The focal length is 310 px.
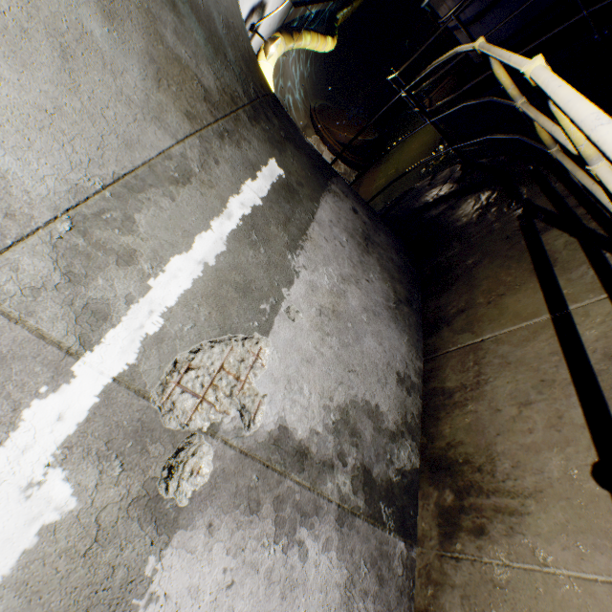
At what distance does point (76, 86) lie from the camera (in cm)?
129

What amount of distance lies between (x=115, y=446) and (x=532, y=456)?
181 centimetres

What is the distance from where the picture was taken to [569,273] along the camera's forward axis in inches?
75.1

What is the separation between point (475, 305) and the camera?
237 centimetres

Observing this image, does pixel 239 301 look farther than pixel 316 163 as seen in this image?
No

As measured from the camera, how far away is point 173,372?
4.07 feet

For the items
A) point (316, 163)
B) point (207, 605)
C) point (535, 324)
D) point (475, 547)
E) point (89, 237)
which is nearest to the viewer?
point (207, 605)

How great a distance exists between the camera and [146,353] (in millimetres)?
1202

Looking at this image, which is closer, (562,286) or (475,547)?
(475,547)

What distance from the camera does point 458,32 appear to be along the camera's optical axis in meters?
6.30

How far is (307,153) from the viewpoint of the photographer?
112 inches

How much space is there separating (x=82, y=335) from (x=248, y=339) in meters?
0.67

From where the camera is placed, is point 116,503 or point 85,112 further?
point 85,112

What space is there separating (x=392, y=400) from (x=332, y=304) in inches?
29.4

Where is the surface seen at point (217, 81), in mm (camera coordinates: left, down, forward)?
(613, -1554, 2121)

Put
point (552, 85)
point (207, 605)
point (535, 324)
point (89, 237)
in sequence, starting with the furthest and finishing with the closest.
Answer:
point (535, 324) → point (89, 237) → point (207, 605) → point (552, 85)

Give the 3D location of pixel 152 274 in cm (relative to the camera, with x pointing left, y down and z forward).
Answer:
(67, -14, 133)

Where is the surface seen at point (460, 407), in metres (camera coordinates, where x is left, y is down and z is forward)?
(-0.98, 0.65, 1.94)

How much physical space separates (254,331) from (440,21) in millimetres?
8379

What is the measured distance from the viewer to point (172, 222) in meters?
1.49

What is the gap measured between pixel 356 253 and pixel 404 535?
6.27 feet

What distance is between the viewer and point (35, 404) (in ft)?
3.07

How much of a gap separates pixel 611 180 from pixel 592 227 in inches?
41.8
